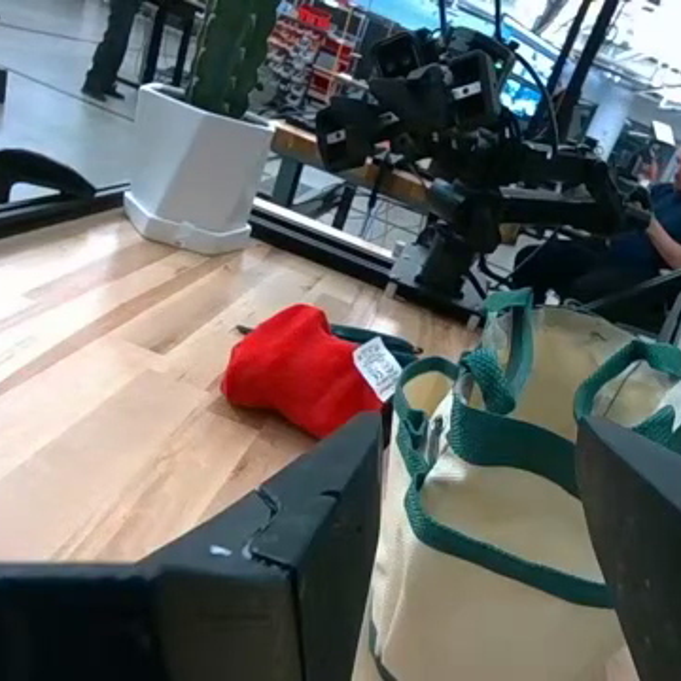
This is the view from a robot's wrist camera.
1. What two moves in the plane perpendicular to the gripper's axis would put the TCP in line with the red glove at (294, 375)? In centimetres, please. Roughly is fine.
left by 10 cm, then down by 10 cm
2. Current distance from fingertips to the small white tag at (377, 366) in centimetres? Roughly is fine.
28 cm
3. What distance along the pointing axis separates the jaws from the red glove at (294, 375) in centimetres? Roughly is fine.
27 cm
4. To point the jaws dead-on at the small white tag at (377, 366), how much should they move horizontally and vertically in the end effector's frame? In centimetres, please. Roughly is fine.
left by 4 cm, then down by 9 cm
